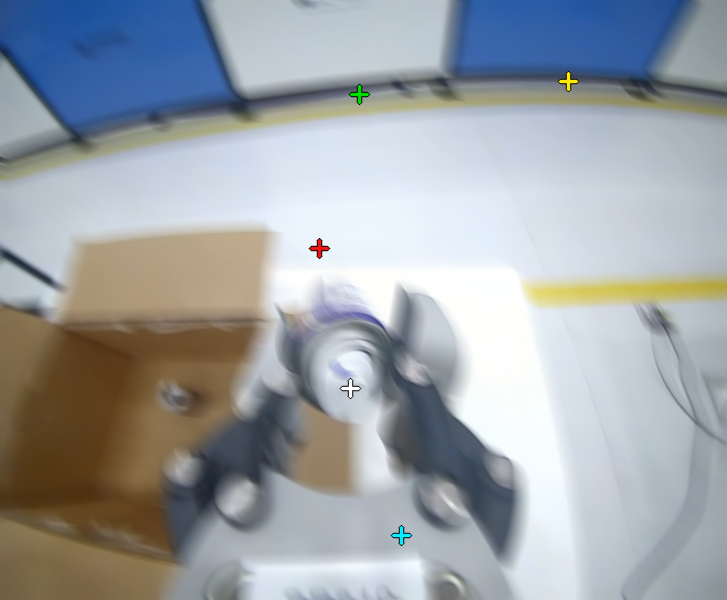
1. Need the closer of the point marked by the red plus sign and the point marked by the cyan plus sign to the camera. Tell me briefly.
The nearer one is the point marked by the cyan plus sign.
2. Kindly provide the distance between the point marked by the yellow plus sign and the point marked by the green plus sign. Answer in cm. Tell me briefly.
My estimate is 152.9 centimetres.
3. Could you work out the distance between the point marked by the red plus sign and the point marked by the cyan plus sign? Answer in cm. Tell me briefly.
Straight line: 130.4 centimetres.
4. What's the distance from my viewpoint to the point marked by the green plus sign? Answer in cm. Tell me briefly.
I'd say 194.1 centimetres.
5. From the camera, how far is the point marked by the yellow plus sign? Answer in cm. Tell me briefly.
About 181.1 centimetres.
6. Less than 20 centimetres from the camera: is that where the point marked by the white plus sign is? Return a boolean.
True
